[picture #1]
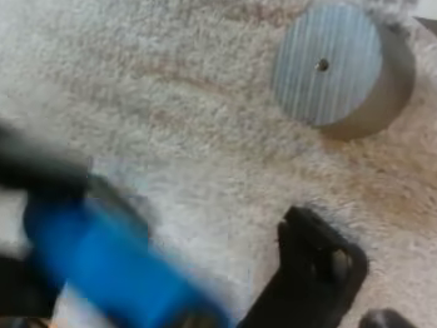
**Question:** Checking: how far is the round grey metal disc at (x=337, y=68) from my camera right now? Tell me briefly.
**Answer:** Somewhere near 11.9 in.

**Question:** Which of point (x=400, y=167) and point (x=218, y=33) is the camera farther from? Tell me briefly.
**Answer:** Looks like point (x=218, y=33).

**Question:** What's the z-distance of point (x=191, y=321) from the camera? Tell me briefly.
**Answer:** 5.1 in or so.

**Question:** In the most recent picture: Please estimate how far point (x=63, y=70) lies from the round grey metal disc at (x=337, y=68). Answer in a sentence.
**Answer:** The distance is about 8.0 in.

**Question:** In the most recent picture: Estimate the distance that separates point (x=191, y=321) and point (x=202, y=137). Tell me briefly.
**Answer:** 9.8 in or so.

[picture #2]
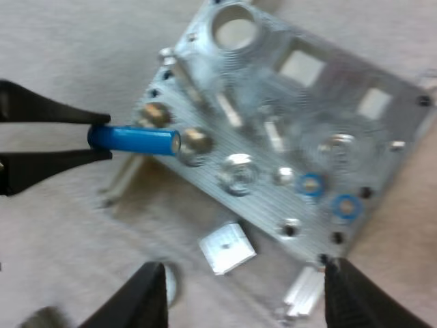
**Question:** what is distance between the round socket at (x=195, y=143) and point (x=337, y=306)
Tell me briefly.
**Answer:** Around 12.1 in.

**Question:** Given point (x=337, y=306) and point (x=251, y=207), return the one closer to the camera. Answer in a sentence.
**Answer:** That would be point (x=337, y=306).

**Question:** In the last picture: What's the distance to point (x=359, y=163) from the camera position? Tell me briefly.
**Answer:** Around 14.2 in.

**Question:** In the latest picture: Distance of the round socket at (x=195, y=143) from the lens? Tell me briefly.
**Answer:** Maybe 15.9 in.

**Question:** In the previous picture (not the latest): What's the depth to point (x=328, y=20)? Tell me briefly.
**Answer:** About 12.1 in.

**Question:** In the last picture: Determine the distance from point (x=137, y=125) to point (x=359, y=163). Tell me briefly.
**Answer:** Estimated: 8.6 in.

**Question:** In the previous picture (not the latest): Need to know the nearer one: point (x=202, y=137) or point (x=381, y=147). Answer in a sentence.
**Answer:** The nearer one is point (x=381, y=147).

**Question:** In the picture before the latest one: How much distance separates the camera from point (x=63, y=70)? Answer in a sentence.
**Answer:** Point (x=63, y=70) sits about 17.7 in away.

